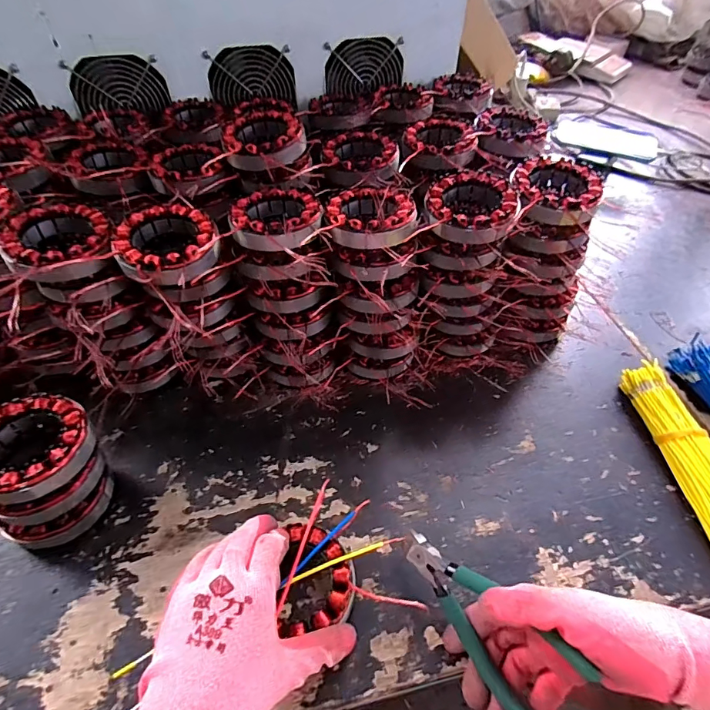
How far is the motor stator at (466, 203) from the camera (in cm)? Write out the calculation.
Endpoints: (423, 207), (520, 207)
Physical span ≈ 9.5 cm
Apparent span = 520 − 423 = 97 px
Focal length ≈ 430 px
Depth = focal length × physical span ÷ apparent span = 430 × 9.5 ÷ 97 = 42.1 cm
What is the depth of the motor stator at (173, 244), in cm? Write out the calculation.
Endpoints: (112, 244), (220, 244)
Physical span ≈ 9.6 cm
Apparent span = 220 − 112 = 108 px
Depth = focal length × physical span ÷ apparent span = 430 × 9.6 ÷ 108 = 38.2 cm
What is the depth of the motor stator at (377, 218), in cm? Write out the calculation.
Endpoints: (325, 216), (417, 216)
Physical span ≈ 8.8 cm
Apparent span = 417 − 325 = 92 px
Depth = focal length × physical span ÷ apparent span = 430 × 8.8 ÷ 92 = 41.1 cm
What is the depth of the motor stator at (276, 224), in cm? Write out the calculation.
Endpoints: (228, 219), (322, 219)
Physical span ≈ 9.0 cm
Apparent span = 322 − 228 = 94 px
Depth = focal length × physical span ÷ apparent span = 430 × 9.0 ÷ 94 = 41.2 cm
